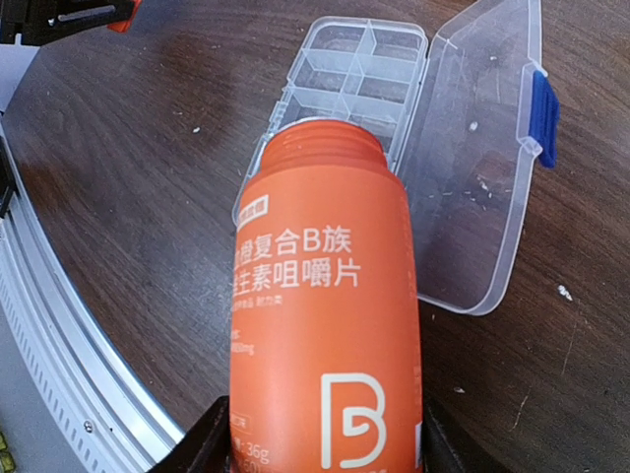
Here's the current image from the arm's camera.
the uncapped orange vitamin bottle distance to camera:
7 centimetres.
